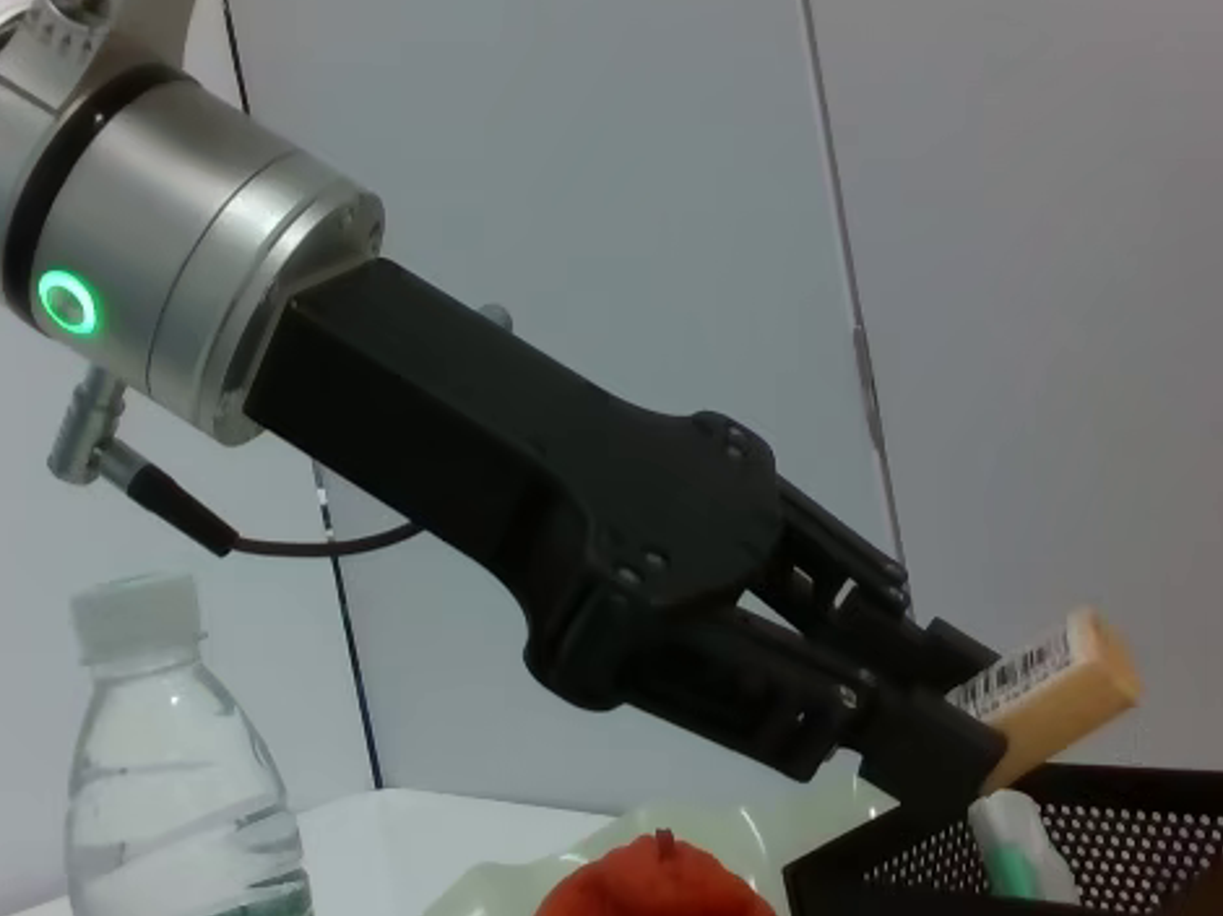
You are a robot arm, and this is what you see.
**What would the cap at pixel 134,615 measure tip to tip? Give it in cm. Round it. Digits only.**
3

